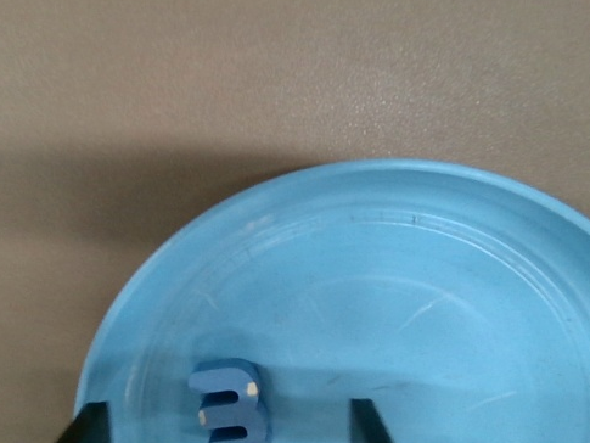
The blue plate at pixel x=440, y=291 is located 8.4 centimeters from the end effector's fingertips.
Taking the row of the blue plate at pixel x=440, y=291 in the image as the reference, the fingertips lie below it.
